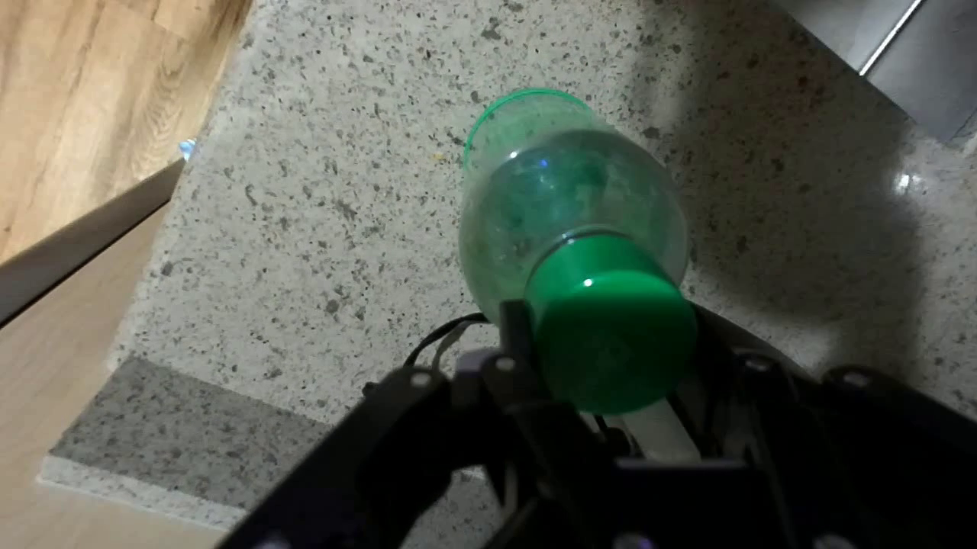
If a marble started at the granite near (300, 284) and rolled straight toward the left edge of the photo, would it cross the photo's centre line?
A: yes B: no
B

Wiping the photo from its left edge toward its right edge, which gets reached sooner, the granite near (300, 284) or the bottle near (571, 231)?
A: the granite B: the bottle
A

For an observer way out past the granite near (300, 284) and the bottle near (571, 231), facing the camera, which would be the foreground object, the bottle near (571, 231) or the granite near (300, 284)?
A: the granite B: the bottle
A

